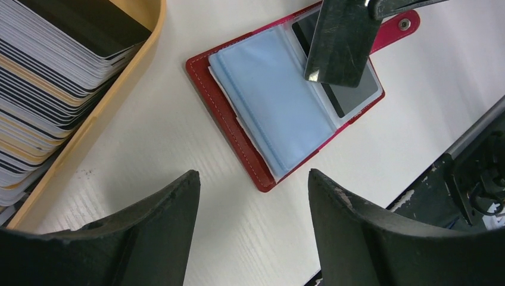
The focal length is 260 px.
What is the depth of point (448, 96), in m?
0.299
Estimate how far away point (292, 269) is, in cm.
18.9
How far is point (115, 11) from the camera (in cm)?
13.9
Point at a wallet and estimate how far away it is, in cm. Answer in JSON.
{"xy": [281, 113], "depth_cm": 18.8}
